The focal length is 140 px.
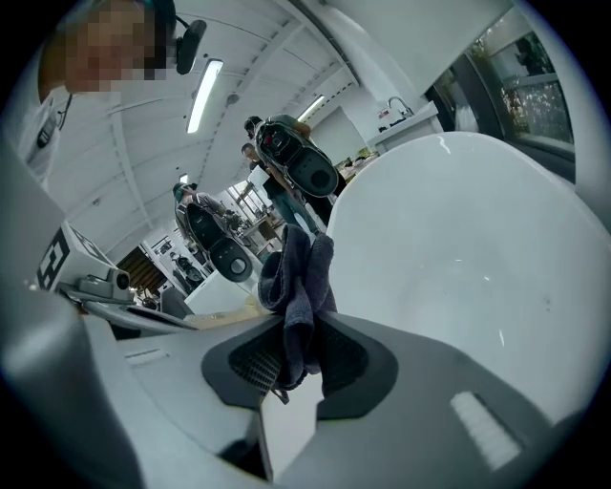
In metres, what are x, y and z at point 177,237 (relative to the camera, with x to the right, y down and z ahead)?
(-3.939, -0.190, 3.568)

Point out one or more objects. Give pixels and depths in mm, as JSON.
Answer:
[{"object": "dark blue cloth", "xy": [299, 278], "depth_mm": 104}]

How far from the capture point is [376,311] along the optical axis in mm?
468

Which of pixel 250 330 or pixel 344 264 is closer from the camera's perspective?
pixel 250 330

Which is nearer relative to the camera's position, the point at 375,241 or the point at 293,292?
the point at 293,292

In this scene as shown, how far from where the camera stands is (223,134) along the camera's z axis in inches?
101.95

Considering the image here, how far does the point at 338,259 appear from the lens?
44.7 cm

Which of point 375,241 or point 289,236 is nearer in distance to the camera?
point 289,236

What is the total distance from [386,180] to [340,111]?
5.370 metres

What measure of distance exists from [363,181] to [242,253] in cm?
116.6

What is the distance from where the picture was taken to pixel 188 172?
287.2cm

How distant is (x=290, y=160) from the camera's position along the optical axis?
1115 millimetres

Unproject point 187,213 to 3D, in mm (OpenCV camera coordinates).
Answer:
(-1062, -271, 1075)

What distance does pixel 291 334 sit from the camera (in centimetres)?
8.2

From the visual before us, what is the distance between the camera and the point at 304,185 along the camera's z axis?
3.839 feet

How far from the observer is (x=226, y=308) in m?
1.691

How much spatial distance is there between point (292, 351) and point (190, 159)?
4130 millimetres

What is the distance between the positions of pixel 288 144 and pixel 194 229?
1121 millimetres
